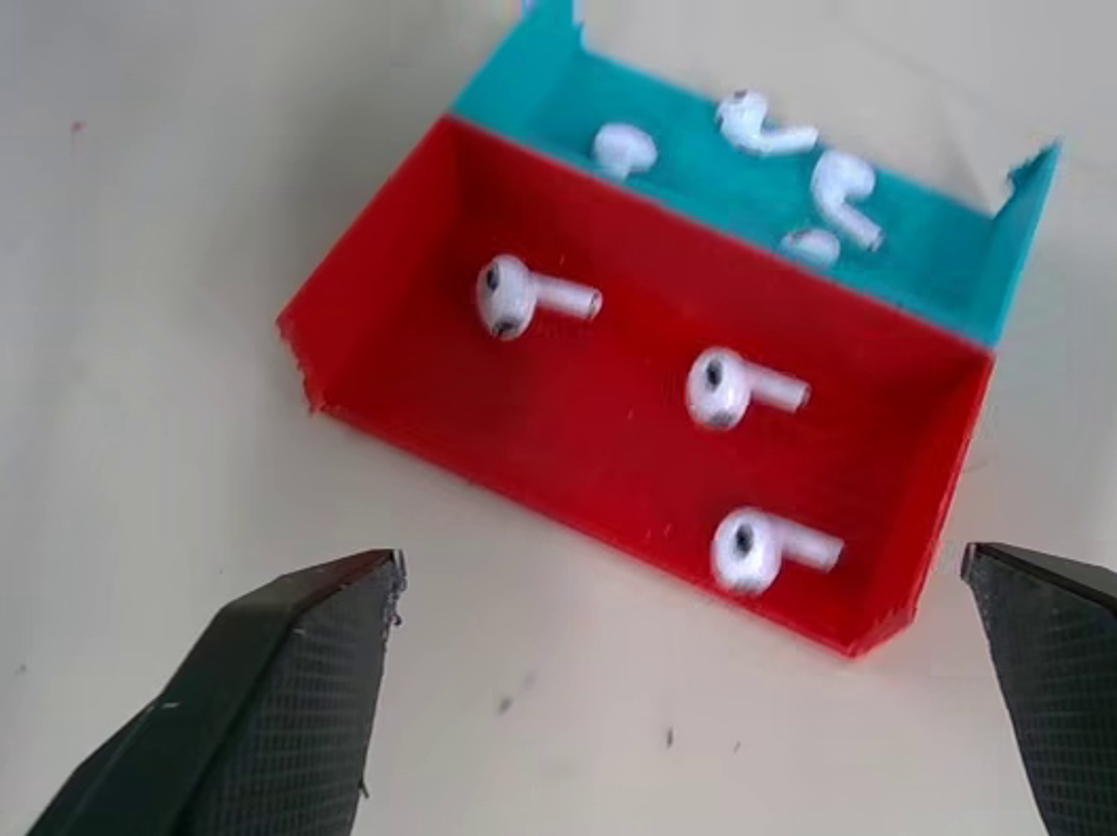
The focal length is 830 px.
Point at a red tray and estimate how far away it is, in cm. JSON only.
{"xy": [564, 416], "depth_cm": 21.3}
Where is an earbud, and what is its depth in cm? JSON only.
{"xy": [725, 385], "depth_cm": 21.1}
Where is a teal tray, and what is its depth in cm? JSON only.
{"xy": [767, 191], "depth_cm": 25.0}
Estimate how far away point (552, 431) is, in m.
0.211
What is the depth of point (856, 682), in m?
0.196
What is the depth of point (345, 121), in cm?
25.0
